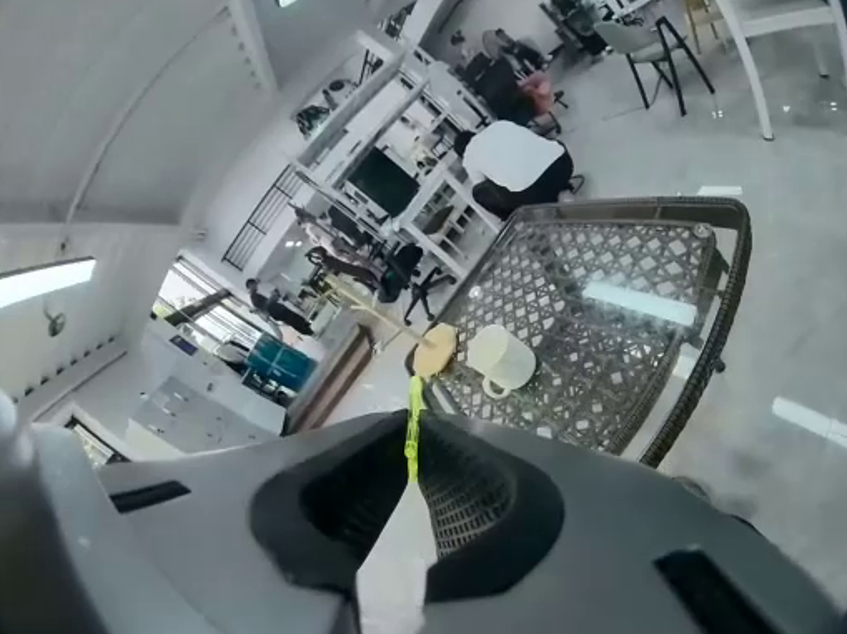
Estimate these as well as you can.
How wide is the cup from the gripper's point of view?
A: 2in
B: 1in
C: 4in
C
